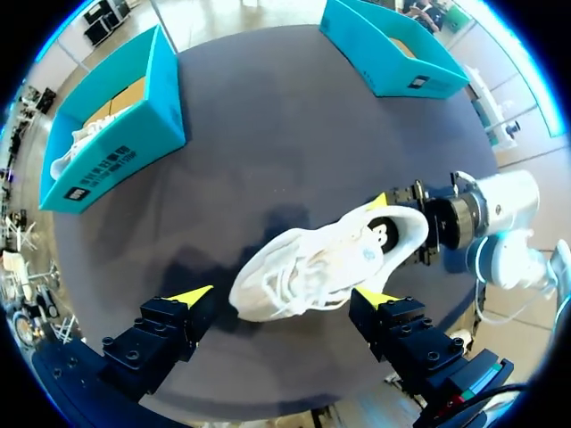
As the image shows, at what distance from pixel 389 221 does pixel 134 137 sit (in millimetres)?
411

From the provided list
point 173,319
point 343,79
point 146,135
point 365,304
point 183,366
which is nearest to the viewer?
point 173,319

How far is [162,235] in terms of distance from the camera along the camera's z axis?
275 mm

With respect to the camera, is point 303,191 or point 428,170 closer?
point 303,191

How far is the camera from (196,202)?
0.28 m

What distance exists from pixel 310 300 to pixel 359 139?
0.29 metres

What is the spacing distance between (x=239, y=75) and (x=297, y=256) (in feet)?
1.21

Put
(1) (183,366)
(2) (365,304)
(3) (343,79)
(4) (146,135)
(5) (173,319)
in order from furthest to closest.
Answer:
1. (3) (343,79)
2. (1) (183,366)
3. (4) (146,135)
4. (2) (365,304)
5. (5) (173,319)

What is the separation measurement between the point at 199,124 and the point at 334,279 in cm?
33.6

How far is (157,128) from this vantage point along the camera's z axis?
8.17 inches

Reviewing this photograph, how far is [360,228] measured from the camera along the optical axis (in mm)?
204

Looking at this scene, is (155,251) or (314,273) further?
(155,251)

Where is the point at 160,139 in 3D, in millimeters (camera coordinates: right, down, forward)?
(-197, -125, 233)

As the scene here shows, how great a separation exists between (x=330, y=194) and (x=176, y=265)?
285mm

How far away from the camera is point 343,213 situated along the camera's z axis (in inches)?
11.83

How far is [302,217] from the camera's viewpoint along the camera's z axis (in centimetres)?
29.5

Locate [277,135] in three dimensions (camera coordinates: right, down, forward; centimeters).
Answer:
(-1.2, -14.2, 30.0)

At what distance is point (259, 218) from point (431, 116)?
52.2 centimetres

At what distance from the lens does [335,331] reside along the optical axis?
28.8 centimetres

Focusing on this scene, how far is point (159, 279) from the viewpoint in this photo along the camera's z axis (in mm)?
270

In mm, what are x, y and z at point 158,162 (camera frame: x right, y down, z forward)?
(-231, -103, 281)

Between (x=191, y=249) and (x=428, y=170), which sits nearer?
(x=191, y=249)

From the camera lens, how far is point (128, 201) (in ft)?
0.89
